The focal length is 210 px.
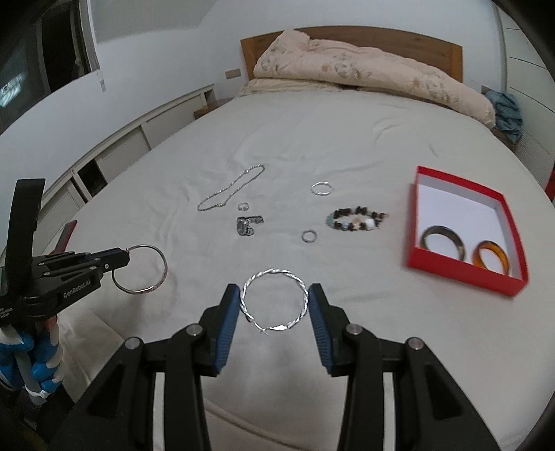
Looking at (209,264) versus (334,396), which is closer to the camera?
(334,396)

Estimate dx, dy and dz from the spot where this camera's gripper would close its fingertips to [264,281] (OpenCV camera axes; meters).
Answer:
(-0.013, 0.021, 0.122)

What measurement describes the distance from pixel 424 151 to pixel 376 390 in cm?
57.2

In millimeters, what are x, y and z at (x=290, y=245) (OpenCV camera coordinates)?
(21, 16, 284)

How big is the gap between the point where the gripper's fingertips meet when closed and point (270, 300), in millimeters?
110

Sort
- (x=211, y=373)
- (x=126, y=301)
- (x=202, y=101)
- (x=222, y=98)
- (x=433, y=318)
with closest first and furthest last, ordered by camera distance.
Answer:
(x=211, y=373) → (x=433, y=318) → (x=126, y=301) → (x=202, y=101) → (x=222, y=98)

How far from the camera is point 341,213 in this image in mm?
305

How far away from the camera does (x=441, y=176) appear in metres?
0.287

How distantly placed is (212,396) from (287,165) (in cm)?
42.2

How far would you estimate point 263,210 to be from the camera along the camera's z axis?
344 mm

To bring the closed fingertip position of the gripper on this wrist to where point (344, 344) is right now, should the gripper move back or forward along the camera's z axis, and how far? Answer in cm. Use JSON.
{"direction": "back", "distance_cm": 6.0}

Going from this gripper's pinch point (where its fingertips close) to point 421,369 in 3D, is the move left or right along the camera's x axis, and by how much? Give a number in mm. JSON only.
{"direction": "right", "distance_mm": 47}

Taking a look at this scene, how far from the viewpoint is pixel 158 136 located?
1395 millimetres

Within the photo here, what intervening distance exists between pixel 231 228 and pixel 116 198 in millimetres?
474

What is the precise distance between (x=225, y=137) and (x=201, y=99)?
1509mm

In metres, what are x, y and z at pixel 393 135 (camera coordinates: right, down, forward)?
(0.342, -0.282, 0.495)

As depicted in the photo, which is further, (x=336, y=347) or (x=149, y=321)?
(x=149, y=321)

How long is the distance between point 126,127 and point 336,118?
54.11 inches

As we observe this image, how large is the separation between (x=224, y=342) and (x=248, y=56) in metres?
2.051

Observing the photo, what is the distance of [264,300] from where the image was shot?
234 millimetres

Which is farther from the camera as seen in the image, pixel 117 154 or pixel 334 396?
pixel 117 154

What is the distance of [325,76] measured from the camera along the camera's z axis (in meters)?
1.014

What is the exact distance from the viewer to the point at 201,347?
6.8cm

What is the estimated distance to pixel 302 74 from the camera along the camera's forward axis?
42.03 inches

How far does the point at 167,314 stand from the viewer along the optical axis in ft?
0.776

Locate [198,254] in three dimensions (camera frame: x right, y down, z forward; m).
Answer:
(-0.113, 0.032, 0.301)

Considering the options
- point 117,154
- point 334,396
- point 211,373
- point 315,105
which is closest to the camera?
point 211,373
